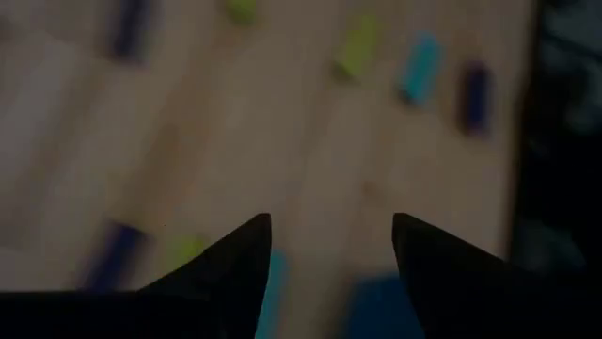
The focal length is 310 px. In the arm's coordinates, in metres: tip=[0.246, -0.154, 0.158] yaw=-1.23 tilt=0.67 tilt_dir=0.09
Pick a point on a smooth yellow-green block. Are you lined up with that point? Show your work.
Smooth yellow-green block: pixel (356, 56)
Going straight down, the gripper lands at: (279, 248)
Error right in the picture ≈ 0.072 m
Error up in the picture ≈ 0.191 m
Picture right, in the arm's axes = (cos(yaw), sin(yaw)) = (cos(-1.23), sin(-1.23)) = (0.334, -0.942)
Picture up, in the arm's axes = (-sin(yaw), cos(yaw)) = (0.942, 0.334)
Move = error right * picture right + error up * picture up = 0.072 * (0.334, -0.942) + 0.191 * (0.942, 0.334) = (0.204, -0.004) m
Goal = tip + move = (0.246, -0.154) + (0.204, -0.004) = (0.450, -0.158) m
Length of the move = sqrt(0.204^2 + (-0.004)^2) = 0.204 m
Lined up (within 0.02 m)? 0.204 >= 0.02, so no
